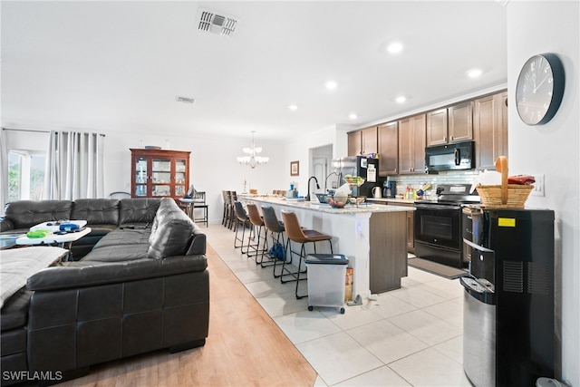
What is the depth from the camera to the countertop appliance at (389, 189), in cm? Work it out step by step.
Edge pixels: (389, 180), (389, 198)
True size across the view ≈ 36.8 cm
Apparent size = 198 - 180 = 18 px
Focal length ≈ 270 px
Depth = focal length · true size / apparent size = 270 · 36.8 / 18 = 552.0 cm
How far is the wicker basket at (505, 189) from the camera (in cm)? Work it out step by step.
Edge pixels: (507, 158), (479, 195)
True size across the view ≈ 25.3 cm
Apparent size = √((507 - 479)² + (195 - 158)²) = 46 px
Depth = focal length · true size / apparent size = 270 · 25.3 / 46 = 148.5 cm
